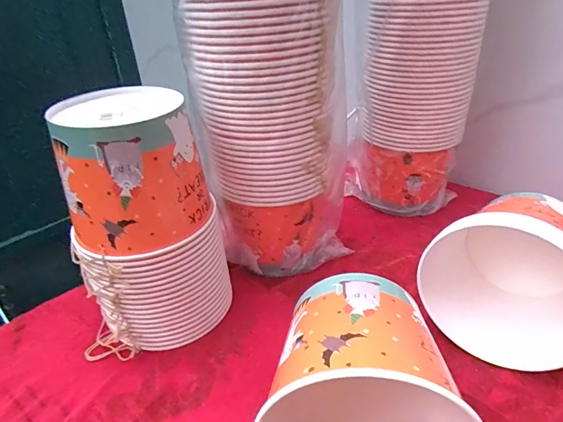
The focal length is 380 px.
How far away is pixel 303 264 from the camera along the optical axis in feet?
1.829

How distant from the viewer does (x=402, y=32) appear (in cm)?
53.9

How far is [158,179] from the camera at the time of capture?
0.369 metres

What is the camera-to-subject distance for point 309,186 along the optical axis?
489 millimetres

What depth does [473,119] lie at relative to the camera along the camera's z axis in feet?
2.340

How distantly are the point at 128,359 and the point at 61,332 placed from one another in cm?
11.2

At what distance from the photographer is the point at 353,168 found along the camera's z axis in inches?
29.06

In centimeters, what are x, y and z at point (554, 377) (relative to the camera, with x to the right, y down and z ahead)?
(28.9, 17.6, 40.0)

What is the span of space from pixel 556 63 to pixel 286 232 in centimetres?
53.2

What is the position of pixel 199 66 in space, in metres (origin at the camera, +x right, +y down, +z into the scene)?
(-0.090, -0.158, 0.413)

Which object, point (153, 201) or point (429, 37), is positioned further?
point (429, 37)

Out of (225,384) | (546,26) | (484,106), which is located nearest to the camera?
(225,384)

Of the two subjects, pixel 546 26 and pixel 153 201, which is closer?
pixel 153 201

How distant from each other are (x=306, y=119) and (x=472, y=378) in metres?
0.336

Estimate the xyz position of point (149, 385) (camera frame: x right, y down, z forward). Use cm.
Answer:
(-14.7, 19.5, 42.1)

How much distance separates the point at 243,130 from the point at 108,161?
0.154 meters

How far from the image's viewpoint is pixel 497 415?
0.368 m

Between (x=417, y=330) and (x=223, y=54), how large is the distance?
321 mm

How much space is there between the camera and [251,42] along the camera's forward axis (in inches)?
15.21

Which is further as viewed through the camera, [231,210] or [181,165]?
[231,210]

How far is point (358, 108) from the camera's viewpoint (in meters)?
0.669

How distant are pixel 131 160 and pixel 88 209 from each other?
72 millimetres

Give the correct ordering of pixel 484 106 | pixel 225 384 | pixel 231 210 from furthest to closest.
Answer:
pixel 484 106 → pixel 231 210 → pixel 225 384
